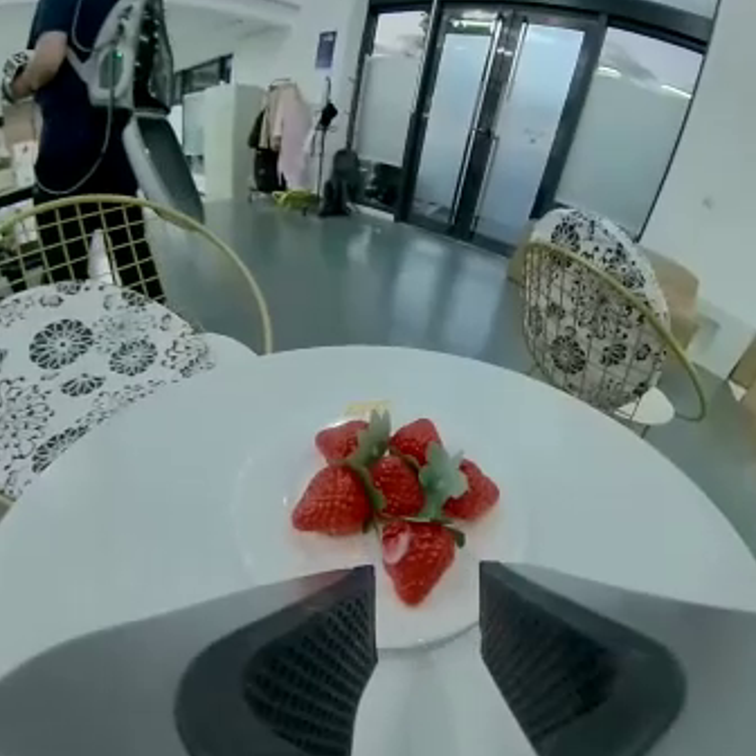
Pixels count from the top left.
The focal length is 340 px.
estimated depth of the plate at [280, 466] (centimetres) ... 18
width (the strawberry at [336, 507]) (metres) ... 0.03
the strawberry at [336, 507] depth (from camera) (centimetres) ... 14
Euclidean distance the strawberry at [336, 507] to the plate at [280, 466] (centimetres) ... 5
